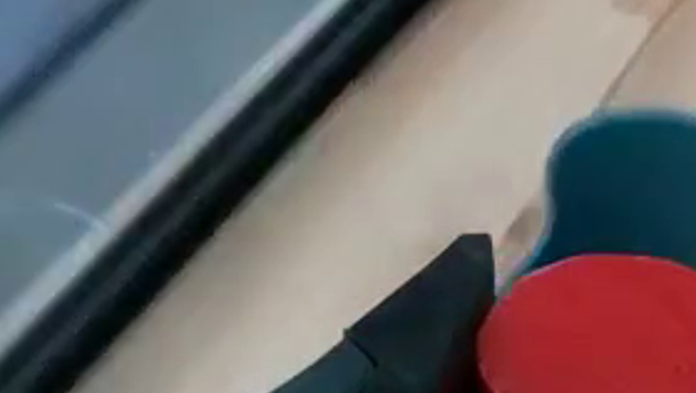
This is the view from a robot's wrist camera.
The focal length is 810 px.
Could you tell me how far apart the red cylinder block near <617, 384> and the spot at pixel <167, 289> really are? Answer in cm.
25.3 centimetres
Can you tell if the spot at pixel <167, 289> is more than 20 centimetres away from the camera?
yes
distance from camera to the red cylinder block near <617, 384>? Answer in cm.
7.6 centimetres
